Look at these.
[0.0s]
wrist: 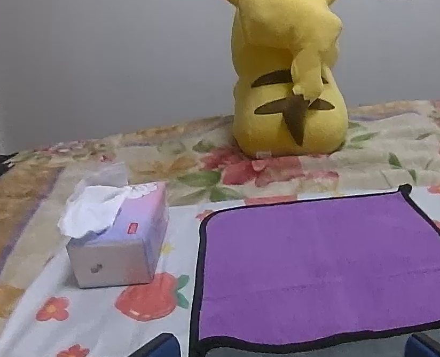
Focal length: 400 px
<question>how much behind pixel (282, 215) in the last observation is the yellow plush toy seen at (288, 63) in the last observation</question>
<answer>215 mm</answer>
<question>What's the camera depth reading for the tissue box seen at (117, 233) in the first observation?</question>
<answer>402 mm</answer>
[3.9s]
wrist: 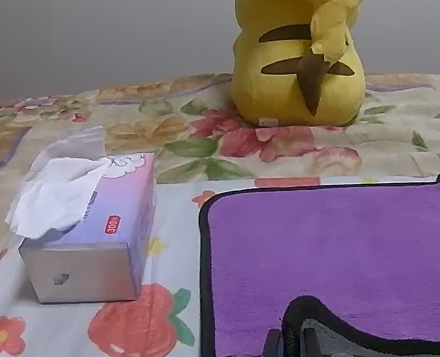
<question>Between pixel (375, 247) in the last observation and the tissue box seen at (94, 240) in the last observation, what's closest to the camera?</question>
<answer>the tissue box seen at (94, 240) in the last observation</answer>
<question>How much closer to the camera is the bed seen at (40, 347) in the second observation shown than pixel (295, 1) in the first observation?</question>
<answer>428 mm</answer>
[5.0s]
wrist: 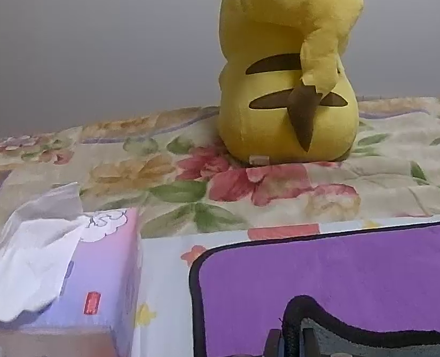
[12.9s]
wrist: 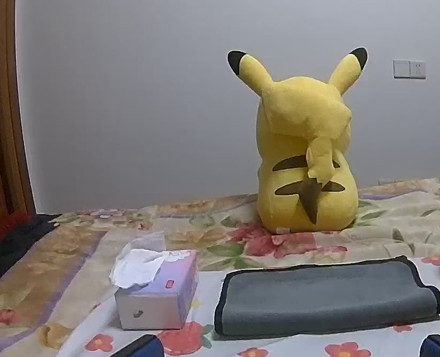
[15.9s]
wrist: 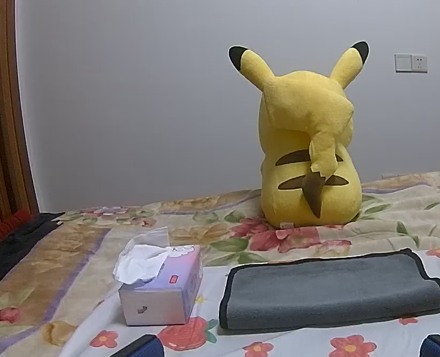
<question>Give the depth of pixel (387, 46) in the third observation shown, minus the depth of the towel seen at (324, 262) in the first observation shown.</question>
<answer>1144 mm</answer>
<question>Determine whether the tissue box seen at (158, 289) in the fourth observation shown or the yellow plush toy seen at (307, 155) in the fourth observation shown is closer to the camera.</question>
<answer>the tissue box</answer>
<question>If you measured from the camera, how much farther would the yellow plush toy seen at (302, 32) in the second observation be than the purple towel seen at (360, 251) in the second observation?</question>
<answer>271 mm</answer>
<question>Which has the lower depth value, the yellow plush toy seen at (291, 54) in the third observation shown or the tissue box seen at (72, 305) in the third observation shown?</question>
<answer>the tissue box</answer>
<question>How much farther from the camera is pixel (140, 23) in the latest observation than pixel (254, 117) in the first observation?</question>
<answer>1021 mm</answer>
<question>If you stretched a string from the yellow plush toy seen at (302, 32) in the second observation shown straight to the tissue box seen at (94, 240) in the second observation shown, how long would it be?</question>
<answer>475 mm</answer>
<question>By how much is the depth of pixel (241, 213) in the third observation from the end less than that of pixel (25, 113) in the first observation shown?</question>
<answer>1254 mm</answer>
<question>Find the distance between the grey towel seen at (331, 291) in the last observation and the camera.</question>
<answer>499 mm</answer>
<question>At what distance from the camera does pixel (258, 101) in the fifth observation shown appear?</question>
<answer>1804 mm</answer>
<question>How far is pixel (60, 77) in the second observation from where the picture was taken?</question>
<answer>1560 mm</answer>
